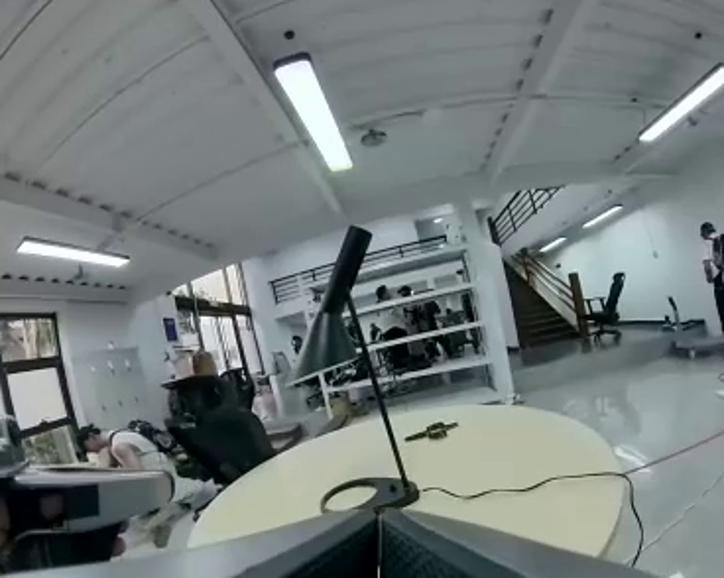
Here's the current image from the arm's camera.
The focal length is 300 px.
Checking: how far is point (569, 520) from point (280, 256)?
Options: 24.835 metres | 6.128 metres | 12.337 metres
6.128 metres
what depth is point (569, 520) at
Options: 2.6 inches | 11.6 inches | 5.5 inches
11.6 inches
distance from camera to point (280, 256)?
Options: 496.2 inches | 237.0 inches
237.0 inches
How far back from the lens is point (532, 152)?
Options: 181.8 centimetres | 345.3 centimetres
345.3 centimetres
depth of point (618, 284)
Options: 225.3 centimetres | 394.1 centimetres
394.1 centimetres
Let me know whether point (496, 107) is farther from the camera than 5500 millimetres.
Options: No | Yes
No
